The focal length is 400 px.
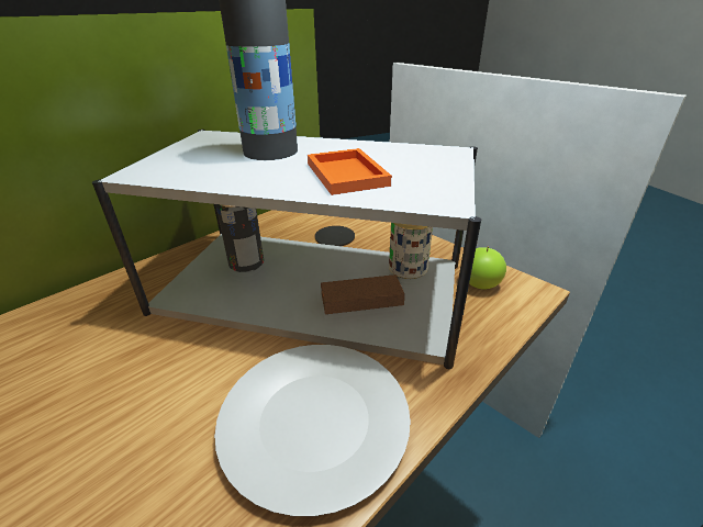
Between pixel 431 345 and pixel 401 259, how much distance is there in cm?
17.6

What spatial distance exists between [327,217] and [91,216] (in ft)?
1.590

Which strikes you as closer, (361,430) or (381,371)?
(361,430)

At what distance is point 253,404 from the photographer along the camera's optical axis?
1.696ft

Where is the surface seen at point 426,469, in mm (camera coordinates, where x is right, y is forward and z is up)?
(231, 1227, -632)

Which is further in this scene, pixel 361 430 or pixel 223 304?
pixel 223 304

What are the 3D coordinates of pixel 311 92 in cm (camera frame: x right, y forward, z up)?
(-9.9, 98.4, 42.0)

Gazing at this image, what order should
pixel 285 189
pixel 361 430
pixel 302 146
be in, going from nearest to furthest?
pixel 361 430 < pixel 285 189 < pixel 302 146

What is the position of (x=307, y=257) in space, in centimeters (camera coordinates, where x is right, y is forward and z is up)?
(-8.9, 79.8, 1.2)

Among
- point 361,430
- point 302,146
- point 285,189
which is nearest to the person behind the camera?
point 361,430

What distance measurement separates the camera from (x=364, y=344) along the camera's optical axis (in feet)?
1.962

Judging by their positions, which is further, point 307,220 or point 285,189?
point 307,220

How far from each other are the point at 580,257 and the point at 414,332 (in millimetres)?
600

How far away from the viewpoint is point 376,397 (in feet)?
1.718

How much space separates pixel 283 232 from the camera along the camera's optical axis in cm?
91.7

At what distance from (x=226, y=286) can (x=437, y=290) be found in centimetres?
37.7

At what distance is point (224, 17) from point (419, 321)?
0.511m

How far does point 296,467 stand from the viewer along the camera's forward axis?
0.452 metres

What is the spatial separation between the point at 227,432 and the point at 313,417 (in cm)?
10.4

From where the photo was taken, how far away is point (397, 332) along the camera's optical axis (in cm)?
61.7

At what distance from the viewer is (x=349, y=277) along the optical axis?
0.740 meters

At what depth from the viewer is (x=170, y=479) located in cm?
44.6

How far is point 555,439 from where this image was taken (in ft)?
4.284
